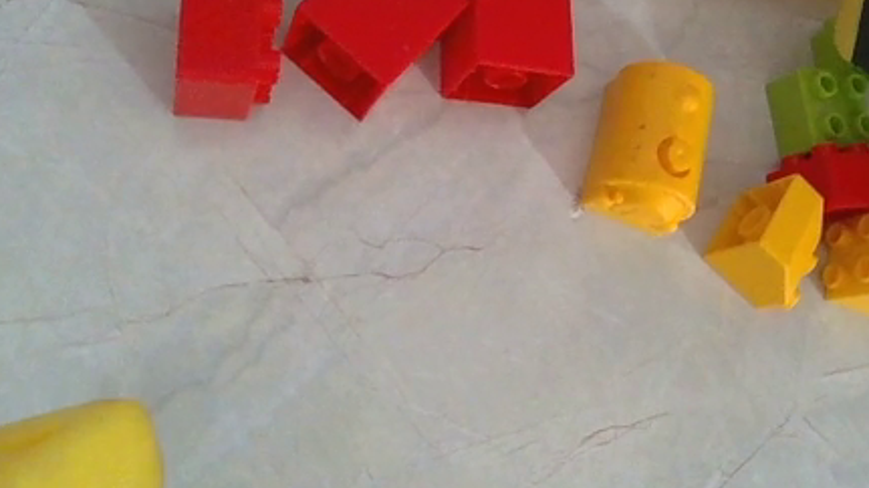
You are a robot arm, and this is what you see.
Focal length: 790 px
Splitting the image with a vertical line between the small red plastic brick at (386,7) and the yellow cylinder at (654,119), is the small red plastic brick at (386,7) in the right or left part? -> left
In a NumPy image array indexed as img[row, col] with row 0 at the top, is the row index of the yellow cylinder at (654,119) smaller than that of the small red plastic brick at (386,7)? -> no
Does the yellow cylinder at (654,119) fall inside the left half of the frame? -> no
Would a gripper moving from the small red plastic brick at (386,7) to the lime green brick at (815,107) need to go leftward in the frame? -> no
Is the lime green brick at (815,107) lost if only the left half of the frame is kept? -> yes
